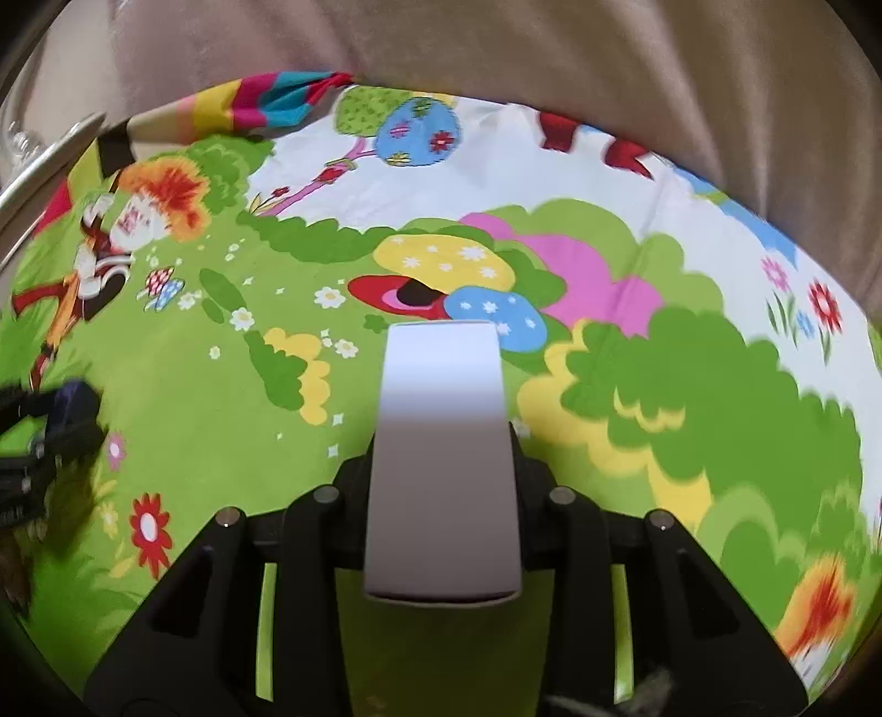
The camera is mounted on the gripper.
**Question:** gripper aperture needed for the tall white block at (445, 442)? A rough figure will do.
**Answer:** 4 centimeters

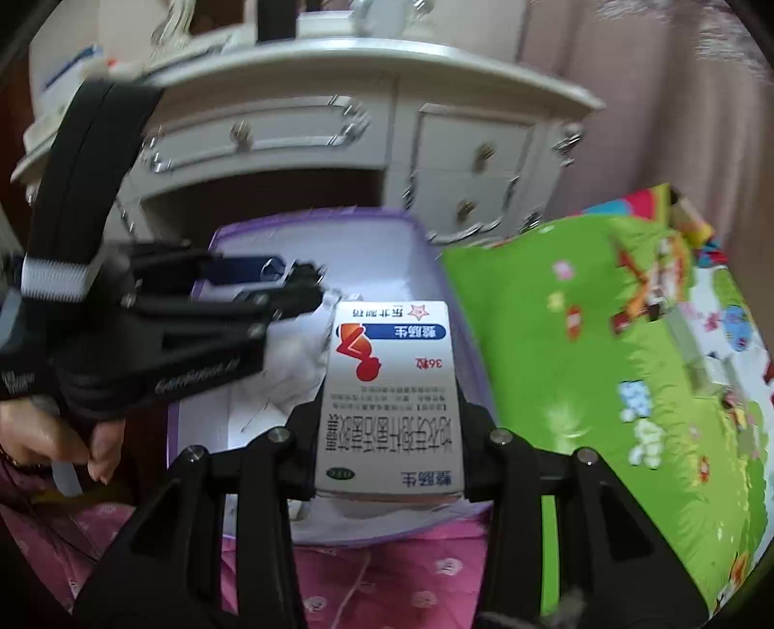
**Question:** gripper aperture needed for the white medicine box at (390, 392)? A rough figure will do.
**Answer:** 4 centimeters

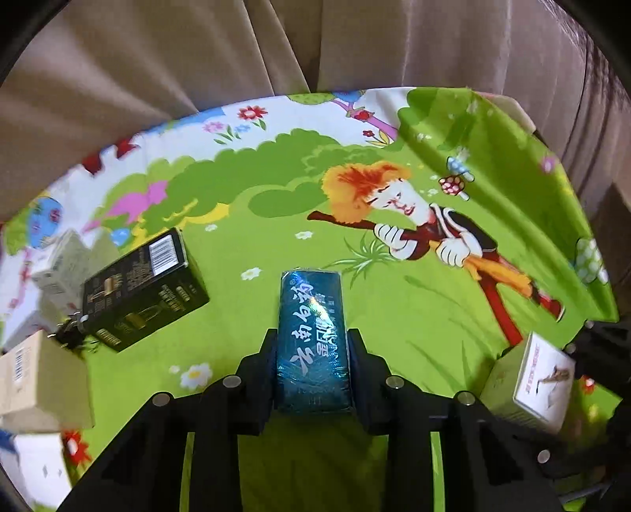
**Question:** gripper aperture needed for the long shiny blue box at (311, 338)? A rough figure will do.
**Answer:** 3 centimeters

